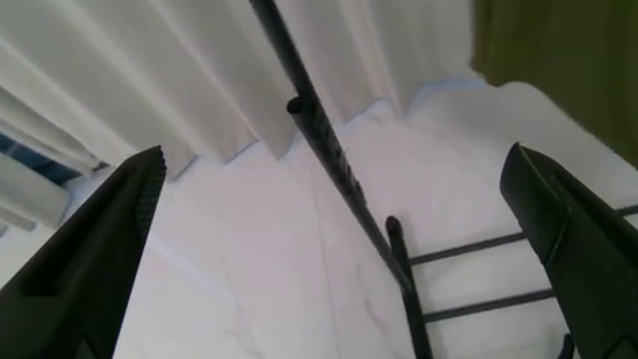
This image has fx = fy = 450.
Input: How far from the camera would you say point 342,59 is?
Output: 4.0 ft.
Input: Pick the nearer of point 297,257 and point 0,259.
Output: Point 297,257.
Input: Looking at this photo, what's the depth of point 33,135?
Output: 4.4 ft.
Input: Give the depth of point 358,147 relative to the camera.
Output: 4.4 ft.
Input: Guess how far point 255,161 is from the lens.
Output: 4.7 ft.
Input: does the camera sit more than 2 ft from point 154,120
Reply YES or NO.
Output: YES.
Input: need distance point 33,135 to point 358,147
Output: 3.4 ft.
